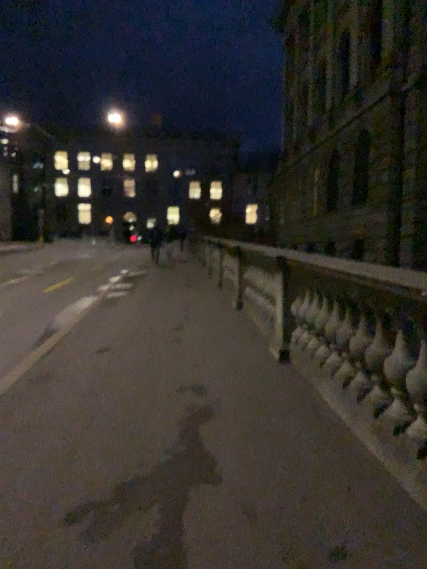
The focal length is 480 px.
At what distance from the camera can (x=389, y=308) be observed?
280cm

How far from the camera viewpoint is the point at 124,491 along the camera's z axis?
242cm

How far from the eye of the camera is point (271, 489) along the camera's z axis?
2.41 metres

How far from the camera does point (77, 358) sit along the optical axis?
492 centimetres

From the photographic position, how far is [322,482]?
2445mm

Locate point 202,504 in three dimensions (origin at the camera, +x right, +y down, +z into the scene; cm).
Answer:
(-5, 108, 229)

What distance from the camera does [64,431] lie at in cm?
318

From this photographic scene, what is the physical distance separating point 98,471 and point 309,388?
6.12ft

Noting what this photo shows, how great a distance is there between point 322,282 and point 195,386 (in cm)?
135

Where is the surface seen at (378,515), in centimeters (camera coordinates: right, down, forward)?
(74, 106, 214)

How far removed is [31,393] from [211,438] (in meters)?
1.74

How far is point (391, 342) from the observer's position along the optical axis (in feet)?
8.93

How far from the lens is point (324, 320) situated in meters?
3.90

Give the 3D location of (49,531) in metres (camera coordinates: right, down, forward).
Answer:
(-0.72, 1.12, 2.12)

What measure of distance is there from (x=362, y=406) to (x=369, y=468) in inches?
21.7

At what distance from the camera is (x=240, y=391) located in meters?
3.84

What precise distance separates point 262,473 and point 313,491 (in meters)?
0.30
